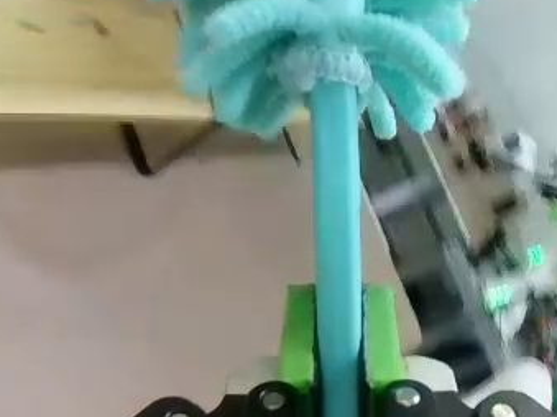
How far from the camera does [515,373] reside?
1049 millimetres

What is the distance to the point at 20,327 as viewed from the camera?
0.588 m

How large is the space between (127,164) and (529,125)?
10.387 ft

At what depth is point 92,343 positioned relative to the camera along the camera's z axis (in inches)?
25.63

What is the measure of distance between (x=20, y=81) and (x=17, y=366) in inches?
11.28

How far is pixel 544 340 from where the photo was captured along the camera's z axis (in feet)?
7.882

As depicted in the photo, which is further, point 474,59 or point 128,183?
point 474,59

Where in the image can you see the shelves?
(36, 30)

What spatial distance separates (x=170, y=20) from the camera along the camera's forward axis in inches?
28.91

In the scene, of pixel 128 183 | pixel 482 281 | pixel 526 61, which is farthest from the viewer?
pixel 526 61

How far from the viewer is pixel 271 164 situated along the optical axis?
1.083m

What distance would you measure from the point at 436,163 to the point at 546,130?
1.663m

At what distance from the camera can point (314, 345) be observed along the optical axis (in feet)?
0.407

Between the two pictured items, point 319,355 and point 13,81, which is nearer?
point 319,355

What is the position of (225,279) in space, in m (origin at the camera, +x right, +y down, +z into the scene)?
(-0.077, 0.105, 0.870)

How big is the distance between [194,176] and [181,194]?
5.1cm

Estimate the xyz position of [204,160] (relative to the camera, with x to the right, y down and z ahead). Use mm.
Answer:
(-118, -76, 941)

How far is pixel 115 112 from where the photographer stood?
600 millimetres
